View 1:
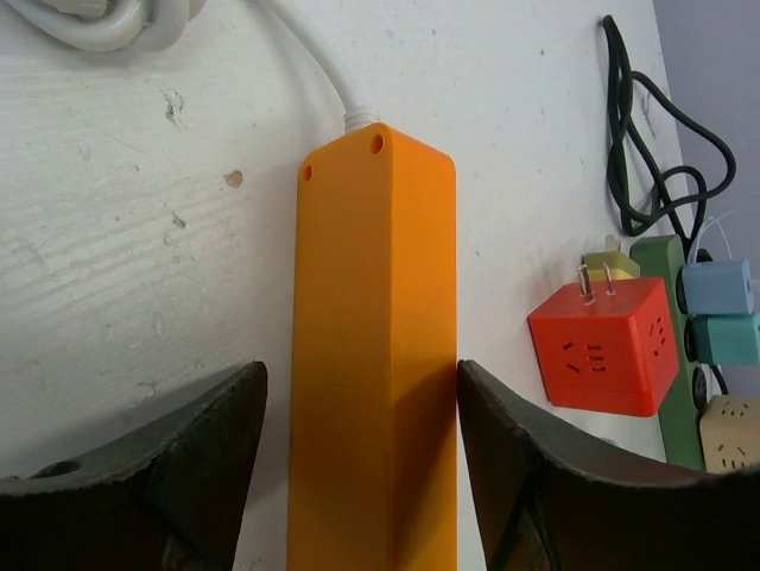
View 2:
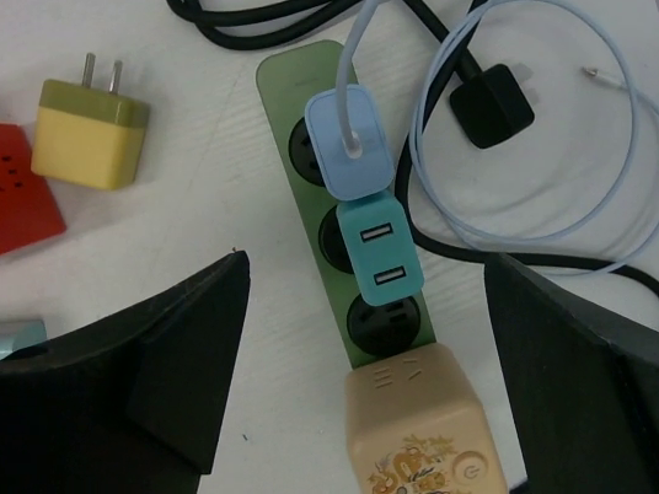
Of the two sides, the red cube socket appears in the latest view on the left.
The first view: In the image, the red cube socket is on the right.
